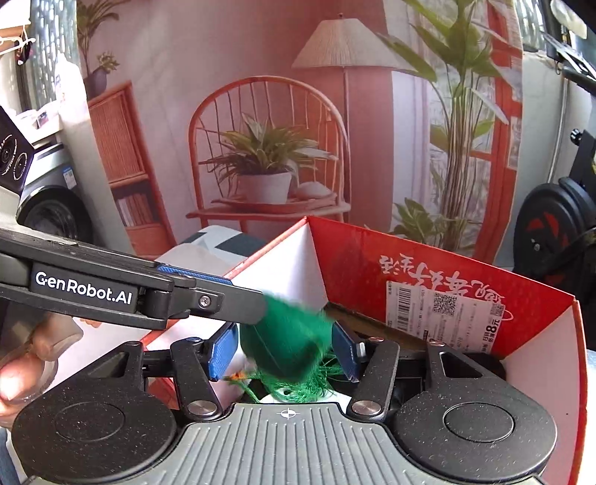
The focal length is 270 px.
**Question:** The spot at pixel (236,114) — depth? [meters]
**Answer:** about 0.617m

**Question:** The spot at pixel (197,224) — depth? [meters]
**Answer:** about 0.825m

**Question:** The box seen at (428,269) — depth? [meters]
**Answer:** about 0.244m

